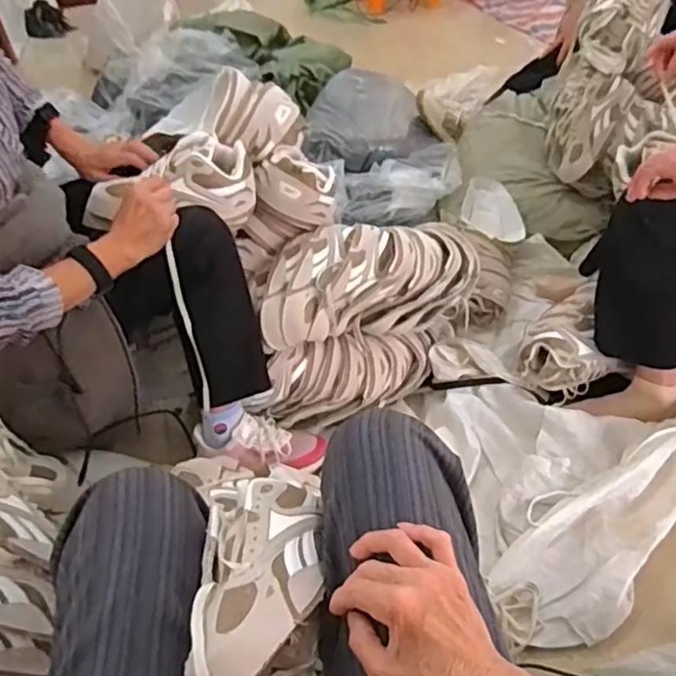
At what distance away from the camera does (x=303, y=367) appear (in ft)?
3.548

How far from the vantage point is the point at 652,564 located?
0.867 meters

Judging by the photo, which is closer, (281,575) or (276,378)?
(281,575)

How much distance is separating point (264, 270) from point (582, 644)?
76.5 centimetres

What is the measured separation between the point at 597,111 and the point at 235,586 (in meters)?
1.252

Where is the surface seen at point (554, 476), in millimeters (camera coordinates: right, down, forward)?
(340, 216, 941)

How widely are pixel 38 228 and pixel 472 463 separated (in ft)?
2.346

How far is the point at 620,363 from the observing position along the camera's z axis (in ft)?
3.637

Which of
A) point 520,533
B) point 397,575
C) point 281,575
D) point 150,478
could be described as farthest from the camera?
point 520,533

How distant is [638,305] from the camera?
100.0cm

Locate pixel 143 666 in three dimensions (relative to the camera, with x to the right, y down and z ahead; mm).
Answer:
(-144, 243, 450)

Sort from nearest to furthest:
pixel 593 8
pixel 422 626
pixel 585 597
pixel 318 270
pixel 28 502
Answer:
1. pixel 422 626
2. pixel 28 502
3. pixel 585 597
4. pixel 318 270
5. pixel 593 8

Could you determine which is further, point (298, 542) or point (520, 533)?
point (520, 533)

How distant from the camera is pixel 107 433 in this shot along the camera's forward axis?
1.167 meters

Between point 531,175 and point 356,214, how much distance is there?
0.423 metres

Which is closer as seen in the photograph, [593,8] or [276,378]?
[276,378]

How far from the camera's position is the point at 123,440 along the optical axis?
118.8 centimetres

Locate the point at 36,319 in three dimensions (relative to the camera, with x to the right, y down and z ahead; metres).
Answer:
(-0.354, -0.016, 0.797)

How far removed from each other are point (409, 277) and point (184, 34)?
4.733ft

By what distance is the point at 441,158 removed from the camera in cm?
165.7

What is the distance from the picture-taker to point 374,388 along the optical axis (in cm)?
108.4

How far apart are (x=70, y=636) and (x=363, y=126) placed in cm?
155.2

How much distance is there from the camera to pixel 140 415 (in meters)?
1.156
